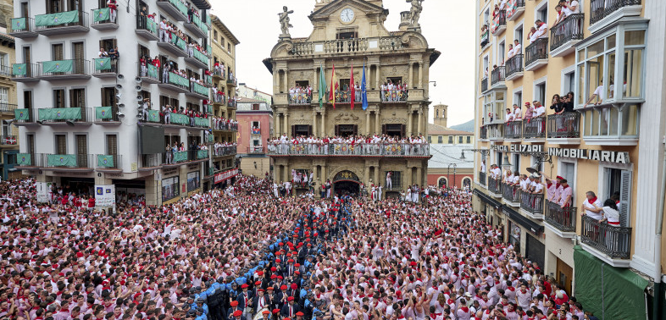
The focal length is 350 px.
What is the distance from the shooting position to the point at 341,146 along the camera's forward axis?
30.8 metres

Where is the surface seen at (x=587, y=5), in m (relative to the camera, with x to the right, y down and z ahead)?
(8.17, -4.97, 11.37)

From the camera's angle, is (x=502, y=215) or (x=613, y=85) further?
(x=502, y=215)

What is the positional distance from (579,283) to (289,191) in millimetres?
23947

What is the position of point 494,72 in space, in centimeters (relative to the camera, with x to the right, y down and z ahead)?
(915, -499, 2002)

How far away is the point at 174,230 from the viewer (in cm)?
1709

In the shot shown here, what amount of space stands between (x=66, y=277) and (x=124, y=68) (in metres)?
14.8

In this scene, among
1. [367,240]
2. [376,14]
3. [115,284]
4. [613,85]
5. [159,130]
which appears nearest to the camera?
[613,85]

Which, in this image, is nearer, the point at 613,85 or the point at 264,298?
the point at 613,85

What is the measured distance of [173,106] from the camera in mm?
27199

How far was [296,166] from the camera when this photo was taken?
107 ft

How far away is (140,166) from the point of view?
22650 mm

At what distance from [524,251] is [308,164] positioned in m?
19.8

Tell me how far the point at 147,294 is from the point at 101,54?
56.6 feet

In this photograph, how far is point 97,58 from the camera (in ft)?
69.5

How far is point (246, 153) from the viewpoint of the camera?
5155 cm

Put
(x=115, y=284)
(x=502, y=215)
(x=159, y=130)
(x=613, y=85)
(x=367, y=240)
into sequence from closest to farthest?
(x=613, y=85) < (x=115, y=284) < (x=367, y=240) < (x=502, y=215) < (x=159, y=130)

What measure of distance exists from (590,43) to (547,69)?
13.6 feet

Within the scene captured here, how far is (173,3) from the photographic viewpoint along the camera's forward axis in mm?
25737

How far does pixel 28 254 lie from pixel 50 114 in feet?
42.8

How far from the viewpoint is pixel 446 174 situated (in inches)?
1882

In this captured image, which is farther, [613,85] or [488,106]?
[488,106]

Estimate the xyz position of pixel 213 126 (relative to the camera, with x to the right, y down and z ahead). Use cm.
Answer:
(-1202, -338, 3493)
